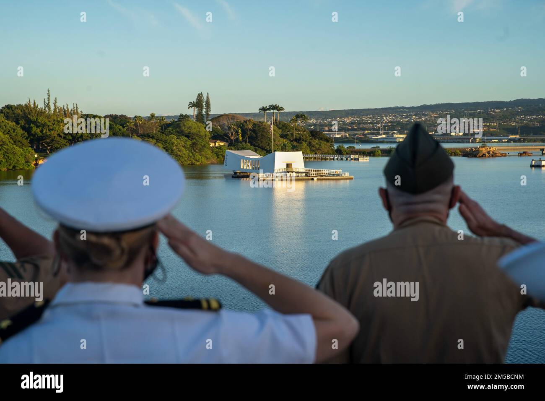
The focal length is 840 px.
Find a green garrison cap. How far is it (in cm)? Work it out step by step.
Position in the image: (419, 163)
Edges: (398, 188), (436, 141)
Size in pixels = sqrt((436 - 398)^2 + (188 - 141)^2) = 60 px
Actual size: about 14.8 cm
Depth = focal length * actual size / size in pixels = 840 * 14.8 / 60 = 207.2 cm
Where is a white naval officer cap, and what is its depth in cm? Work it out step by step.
Position in the image: (108, 184)
Edges: (32, 188), (183, 181)
Size in pixels = sqrt((183 - 32)^2 + (188 - 181)^2) = 151 px
Actual size: about 27.9 cm
Depth = focal length * actual size / size in pixels = 840 * 27.9 / 151 = 155.2 cm
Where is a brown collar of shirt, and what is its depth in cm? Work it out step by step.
Position in the image: (420, 221)
Edges: (394, 229), (445, 223)
Size in pixels = sqrt((445 - 394)^2 + (229 - 223)^2) = 51 px
Actual size: about 12.4 cm
Depth = focal length * actual size / size in pixels = 840 * 12.4 / 51 = 204.2 cm
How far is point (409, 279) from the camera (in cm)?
200.1
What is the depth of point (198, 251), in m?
1.607
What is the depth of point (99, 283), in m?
1.559
